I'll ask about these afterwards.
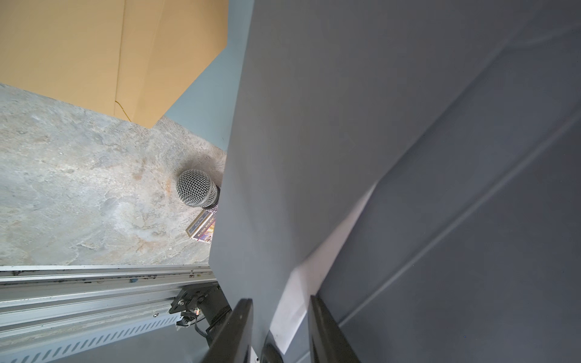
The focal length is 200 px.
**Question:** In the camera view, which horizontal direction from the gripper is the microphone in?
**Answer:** left

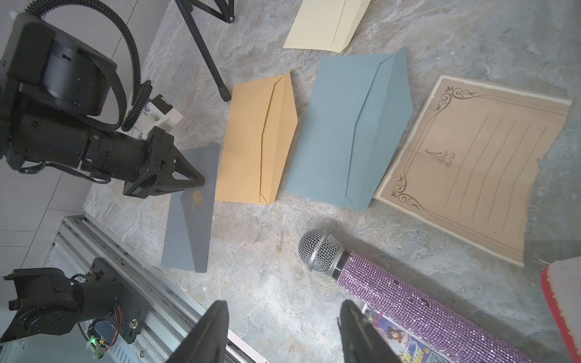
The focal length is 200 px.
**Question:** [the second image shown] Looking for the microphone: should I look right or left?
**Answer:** right

